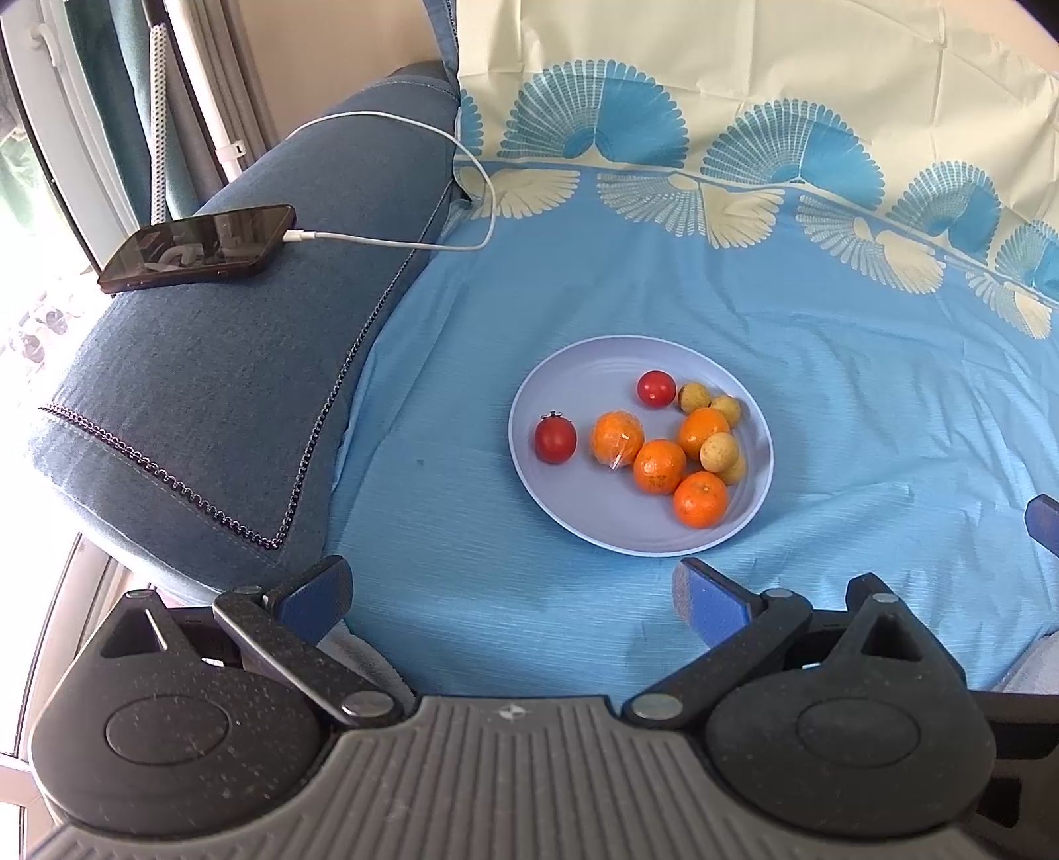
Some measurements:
<question>If a claw at its widest opening fit the plastic wrap at pixel (x=617, y=435) with no room to spare, could it pick up the pale blue plate at pixel (x=596, y=516)?</question>
<answer>No</answer>
<question>If the left arm grips the pale blue plate at pixel (x=596, y=516) across its width and the right arm grips the plastic wrap at pixel (x=617, y=435) the same way, which arm's gripper is open narrower, left arm or right arm?</question>
<answer>Right arm</answer>
